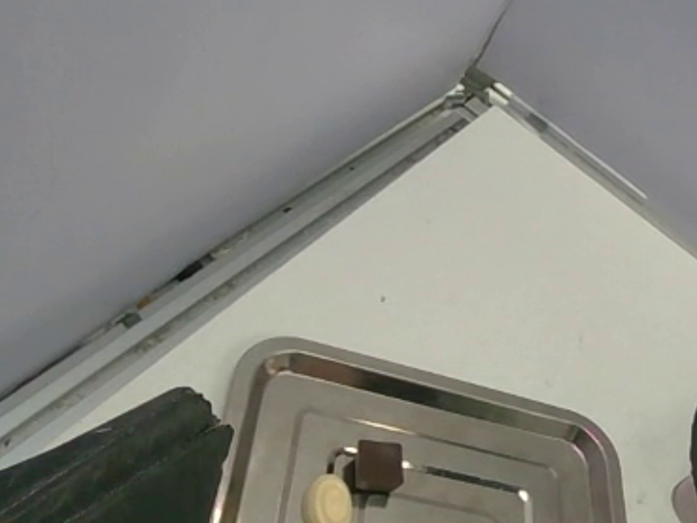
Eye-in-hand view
nearer the camera? pixel 218,344 or pixel 40,263 Between pixel 40,263 and pixel 218,344, the nearer to the camera turns out to be pixel 40,263.
From where this photo was taken, how far away is pixel 442,123? Relative to the camera, pixel 442,123 sits at a depth of 29.7 inches.
Compute the depth of pixel 255,365 in camera coordinates. Seen from the camera, pixel 255,365 lies at a depth of 19.7 inches.
Depth check: is pixel 692,106 in front of pixel 577,463 from the camera's point of view? (yes/no) No.
